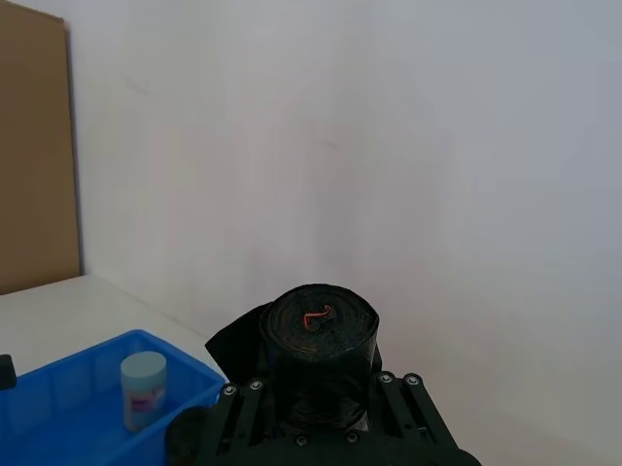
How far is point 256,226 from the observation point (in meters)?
0.54

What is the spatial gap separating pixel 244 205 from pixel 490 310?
1.116 feet

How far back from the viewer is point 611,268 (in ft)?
1.05

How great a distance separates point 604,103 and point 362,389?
0.32 metres

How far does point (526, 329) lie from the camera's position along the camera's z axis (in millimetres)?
367

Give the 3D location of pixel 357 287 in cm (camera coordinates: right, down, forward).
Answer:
(5.8, 6.6, 46.7)

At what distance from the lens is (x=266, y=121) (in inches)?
19.51

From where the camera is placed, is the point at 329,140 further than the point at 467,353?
Yes

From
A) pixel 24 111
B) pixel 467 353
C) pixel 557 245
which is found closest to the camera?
pixel 557 245

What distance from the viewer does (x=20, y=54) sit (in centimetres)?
65.4

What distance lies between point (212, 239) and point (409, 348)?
33.2 cm

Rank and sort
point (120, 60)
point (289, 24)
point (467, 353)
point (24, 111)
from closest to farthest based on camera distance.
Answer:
point (467, 353) < point (289, 24) < point (120, 60) < point (24, 111)

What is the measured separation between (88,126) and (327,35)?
540 millimetres

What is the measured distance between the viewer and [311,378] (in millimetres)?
124

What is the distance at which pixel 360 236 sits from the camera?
1.481 feet

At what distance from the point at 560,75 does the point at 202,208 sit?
0.48m

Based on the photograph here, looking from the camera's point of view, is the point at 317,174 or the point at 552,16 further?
the point at 317,174

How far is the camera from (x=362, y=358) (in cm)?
13.1

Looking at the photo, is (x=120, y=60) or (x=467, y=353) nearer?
(x=467, y=353)

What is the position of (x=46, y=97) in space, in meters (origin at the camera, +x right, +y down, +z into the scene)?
(-0.486, -0.251, 0.700)

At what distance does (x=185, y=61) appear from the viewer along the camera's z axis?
556mm

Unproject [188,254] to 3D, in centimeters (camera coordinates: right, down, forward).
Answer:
(-20.2, 3.6, 63.8)

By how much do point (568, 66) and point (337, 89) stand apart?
0.22 metres
